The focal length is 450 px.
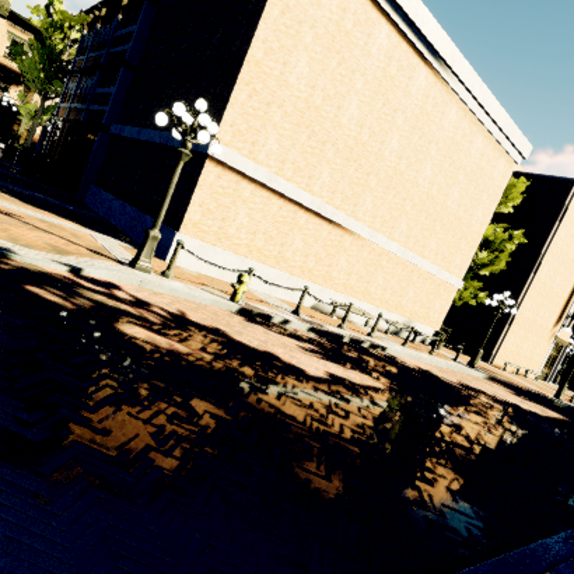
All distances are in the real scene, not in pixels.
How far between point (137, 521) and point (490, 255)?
82.6 feet

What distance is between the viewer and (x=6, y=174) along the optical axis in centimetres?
1827

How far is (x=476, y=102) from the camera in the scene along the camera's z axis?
1783 cm

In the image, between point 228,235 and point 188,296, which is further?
point 228,235

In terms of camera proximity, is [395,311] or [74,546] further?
[395,311]

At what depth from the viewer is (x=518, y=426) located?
417 inches

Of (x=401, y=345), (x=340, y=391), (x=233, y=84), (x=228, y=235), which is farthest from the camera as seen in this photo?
(x=401, y=345)

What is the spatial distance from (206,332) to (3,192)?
9097mm

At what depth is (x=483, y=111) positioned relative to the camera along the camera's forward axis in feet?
59.8

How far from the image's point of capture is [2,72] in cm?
4253

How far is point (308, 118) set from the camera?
545 inches

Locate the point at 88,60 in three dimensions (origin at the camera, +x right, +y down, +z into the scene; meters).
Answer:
(-10.72, -12.29, 25.89)

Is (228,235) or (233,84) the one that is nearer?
(233,84)

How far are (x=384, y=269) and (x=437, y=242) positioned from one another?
3.26 metres

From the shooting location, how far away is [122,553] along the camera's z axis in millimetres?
2302

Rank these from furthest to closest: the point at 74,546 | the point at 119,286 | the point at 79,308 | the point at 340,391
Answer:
the point at 119,286 > the point at 340,391 > the point at 79,308 > the point at 74,546

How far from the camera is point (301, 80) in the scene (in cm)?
1335

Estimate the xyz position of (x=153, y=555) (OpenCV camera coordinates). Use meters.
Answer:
(-0.71, 1.44, 2.37)

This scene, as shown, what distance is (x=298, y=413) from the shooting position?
5369 mm

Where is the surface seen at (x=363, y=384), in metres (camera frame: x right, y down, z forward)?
(1.46, 1.84, 8.28)

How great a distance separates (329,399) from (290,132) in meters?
9.54

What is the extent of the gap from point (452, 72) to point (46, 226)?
1443 centimetres

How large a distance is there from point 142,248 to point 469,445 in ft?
24.0
